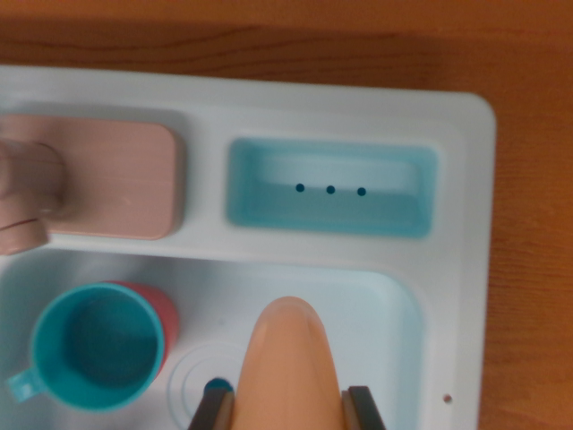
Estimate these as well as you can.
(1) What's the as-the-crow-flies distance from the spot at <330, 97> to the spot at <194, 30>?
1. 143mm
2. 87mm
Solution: 1
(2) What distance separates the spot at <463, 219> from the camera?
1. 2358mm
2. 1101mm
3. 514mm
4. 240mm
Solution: 4
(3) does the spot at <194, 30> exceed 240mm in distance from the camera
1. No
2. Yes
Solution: 2
